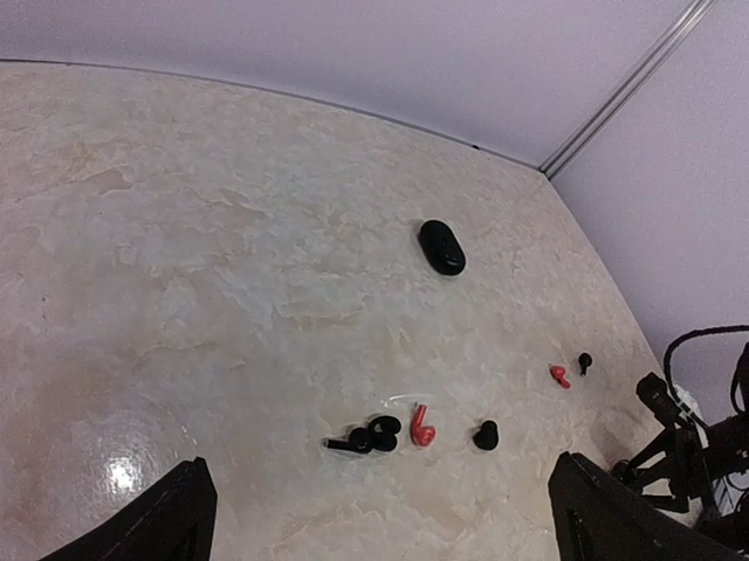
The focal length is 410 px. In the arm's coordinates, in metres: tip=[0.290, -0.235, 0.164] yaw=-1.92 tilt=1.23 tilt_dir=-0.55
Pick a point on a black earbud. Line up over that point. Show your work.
Black earbud: at (487, 437)
Spot straight below the gripper: (246, 531)
Offset right in the image ≈ 0.183 m
Offset up in the image ≈ 0.085 m
Image right, in the arm's axes = (cos(yaw), sin(yaw)) = (cos(-1.92), sin(-1.92)) = (-0.342, -0.940)
Image up, in the arm's axes = (-sin(yaw), cos(yaw)) = (0.940, -0.342)
Move = offset right · image right + offset up · image up = 0.183 · (-0.342, -0.940) + 0.085 · (0.940, -0.342) = (0.017, -0.201) m
Target = tip + move = (0.290, -0.235) + (0.017, -0.201) = (0.307, -0.436) m
Distance to move = √(0.017² + (-0.201)²) = 0.202 m
Lined up to begin with (within 0.02 m)? 0.202 ≥ 0.02, so no
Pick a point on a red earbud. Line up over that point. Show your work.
Red earbud: at (423, 435)
Spot straight below the gripper: (246, 531)
Offset right in the image ≈ 0.117 m
Offset up in the image ≈ 0.078 m
Image right, in the arm's axes = (cos(yaw), sin(yaw)) = (cos(-1.92), sin(-1.92)) = (-0.342, -0.940)
Image up, in the arm's axes = (-sin(yaw), cos(yaw)) = (0.940, -0.342)
Move = offset right · image right + offset up · image up = 0.117 · (-0.342, -0.940) + 0.078 · (0.940, -0.342) = (0.033, -0.137) m
Target = tip + move = (0.290, -0.235) + (0.033, -0.137) = (0.323, -0.372) m
Distance to move = √(0.033² + (-0.137)²) = 0.141 m
Lined up to begin with (within 0.02 m)? 0.141 ≥ 0.02, so no
